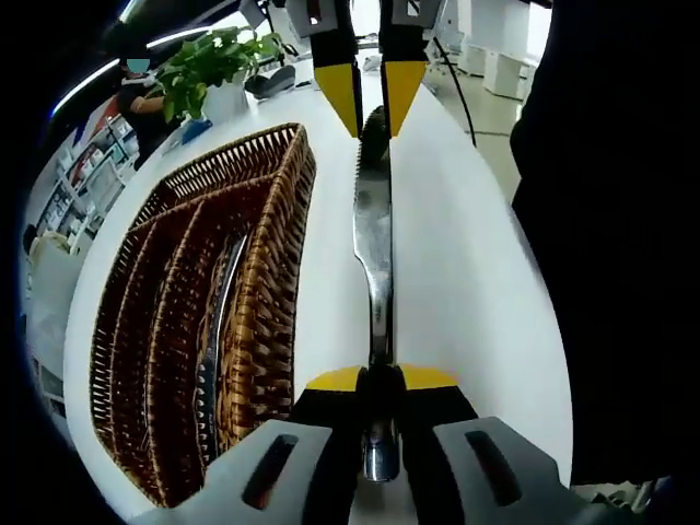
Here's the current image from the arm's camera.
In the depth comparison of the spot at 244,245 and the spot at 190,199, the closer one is the spot at 244,245.
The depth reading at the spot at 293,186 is 16.4 cm.
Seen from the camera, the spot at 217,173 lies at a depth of 22.7 cm.
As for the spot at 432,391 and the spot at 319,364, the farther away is the spot at 319,364.
